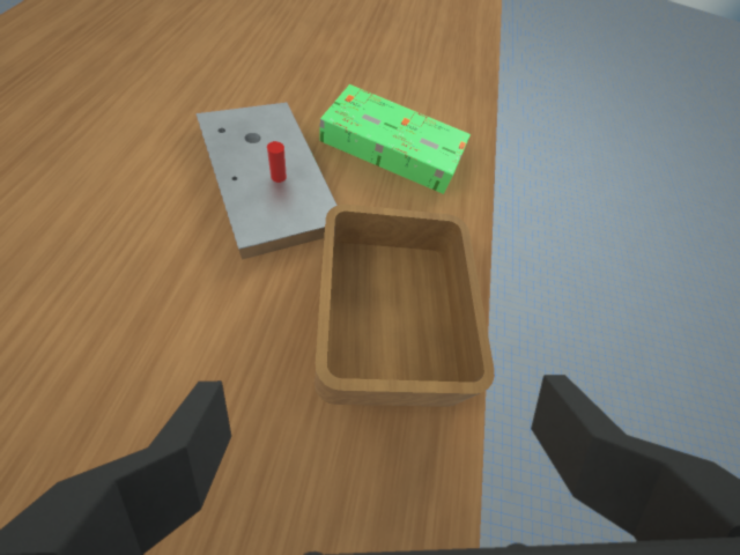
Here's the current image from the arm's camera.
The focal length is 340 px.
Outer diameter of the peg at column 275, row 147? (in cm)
1.4 centimetres
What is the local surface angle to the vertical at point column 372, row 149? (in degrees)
0°
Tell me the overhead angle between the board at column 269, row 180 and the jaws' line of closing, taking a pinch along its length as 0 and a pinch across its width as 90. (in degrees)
68°
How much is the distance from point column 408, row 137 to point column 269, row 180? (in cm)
14.0 centimetres
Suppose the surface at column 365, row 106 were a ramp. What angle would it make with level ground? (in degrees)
0°
